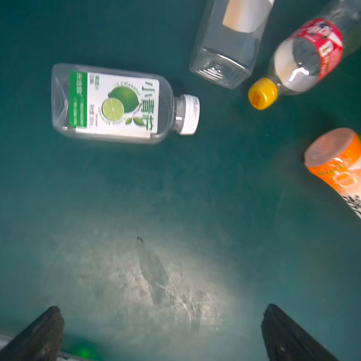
**Compute the depth of the lime-labelled bottle at (114, 104) in camera coordinates.
A) 15.0cm B) 21.7cm**
B

**What is the longest dimension of the lime-labelled bottle at (114, 104)?
A) 15.8cm B) 5.7cm C) 9.5cm D) 3.5cm**
A

